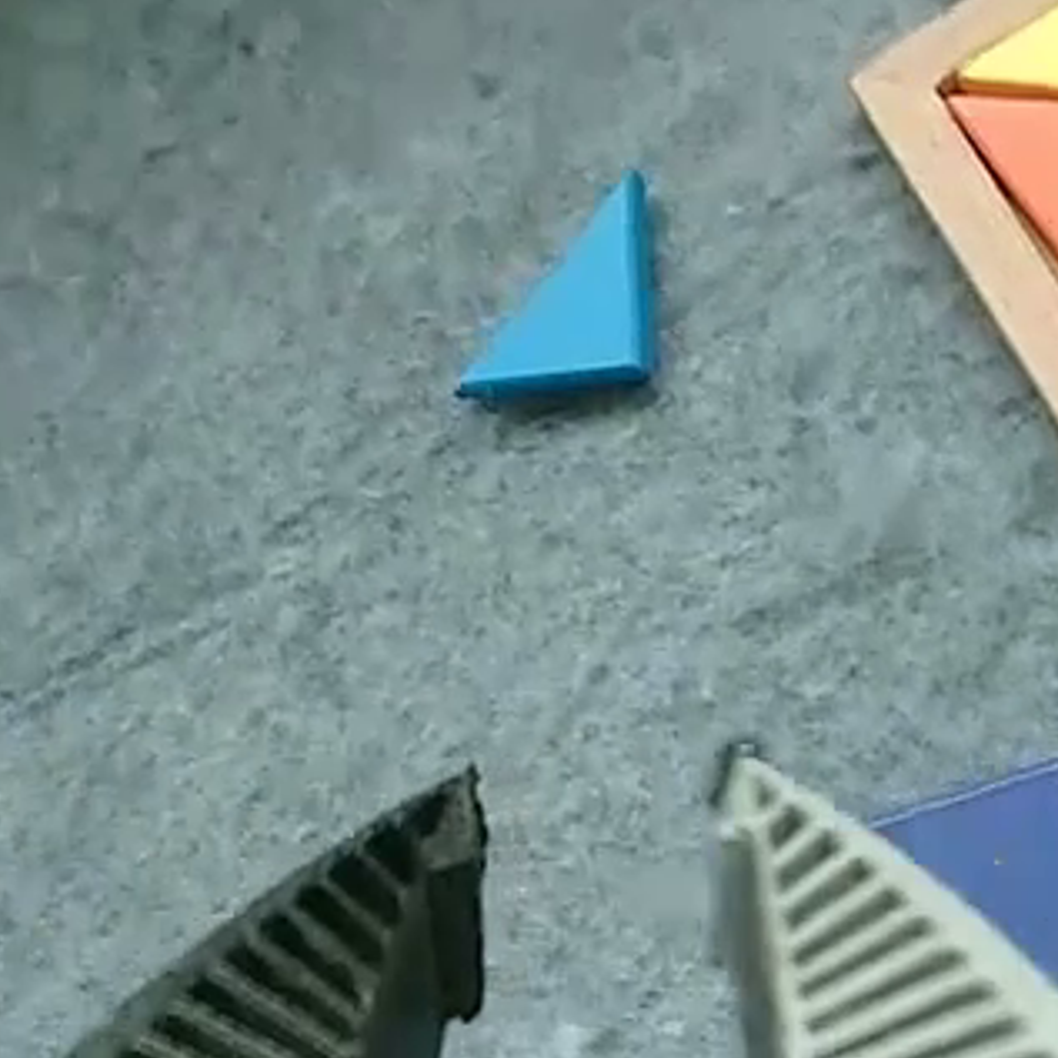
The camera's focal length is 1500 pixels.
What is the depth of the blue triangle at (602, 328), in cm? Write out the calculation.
True size ~ 2.4 cm
Opposite edges: (546, 281), (653, 371)
Apparent size = sqrt((653 - 546)**2 + (371 - 281)**2) = 140 px
Depth = focal length * true size / apparent size = 1500 * 2.4 / 140 = 25.7 cm
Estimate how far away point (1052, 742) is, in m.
0.220
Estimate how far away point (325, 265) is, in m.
0.275
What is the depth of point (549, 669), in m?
0.250
